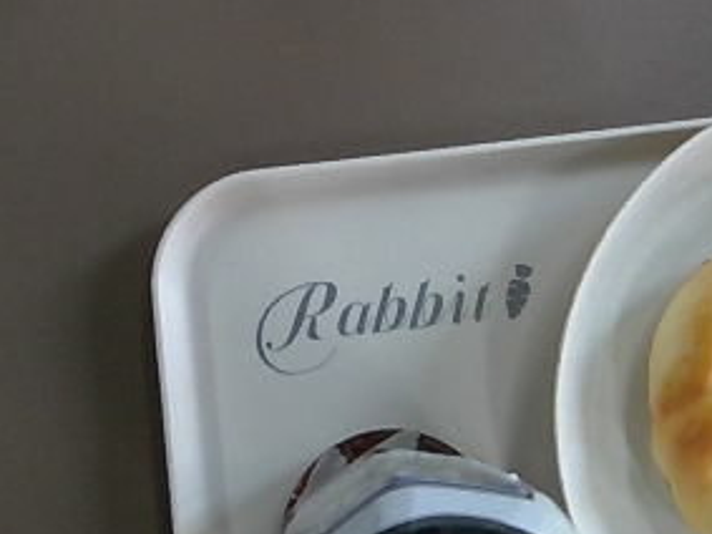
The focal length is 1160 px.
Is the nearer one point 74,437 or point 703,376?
point 703,376

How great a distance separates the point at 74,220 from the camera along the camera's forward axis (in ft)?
1.198

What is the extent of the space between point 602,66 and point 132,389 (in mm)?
180

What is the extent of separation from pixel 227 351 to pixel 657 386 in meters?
0.128

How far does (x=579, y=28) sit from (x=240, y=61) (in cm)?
11.0

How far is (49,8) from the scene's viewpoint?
1.221ft

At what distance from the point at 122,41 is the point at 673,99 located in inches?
7.00

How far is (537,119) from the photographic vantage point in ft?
1.217

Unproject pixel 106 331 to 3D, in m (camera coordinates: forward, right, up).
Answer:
(0.362, -0.078, -0.020)

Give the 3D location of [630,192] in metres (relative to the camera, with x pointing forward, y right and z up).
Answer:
(0.368, 0.086, 0.023)

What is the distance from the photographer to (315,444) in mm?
359

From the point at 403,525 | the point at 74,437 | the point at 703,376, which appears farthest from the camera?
the point at 74,437

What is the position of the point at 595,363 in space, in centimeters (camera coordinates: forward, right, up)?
(35.5, 7.1, -2.9)

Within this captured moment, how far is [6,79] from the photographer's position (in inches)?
14.55

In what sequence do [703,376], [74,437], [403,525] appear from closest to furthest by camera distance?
1. [403,525]
2. [703,376]
3. [74,437]

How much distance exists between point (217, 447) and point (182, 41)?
12.9cm

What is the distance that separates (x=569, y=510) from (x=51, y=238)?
0.177 m

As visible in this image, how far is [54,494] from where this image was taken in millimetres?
356

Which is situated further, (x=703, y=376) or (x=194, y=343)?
(x=194, y=343)

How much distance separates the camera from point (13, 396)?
35.9cm

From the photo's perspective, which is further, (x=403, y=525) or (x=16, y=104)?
(x=16, y=104)

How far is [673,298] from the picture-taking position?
0.351 metres

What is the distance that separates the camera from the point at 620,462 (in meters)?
0.354
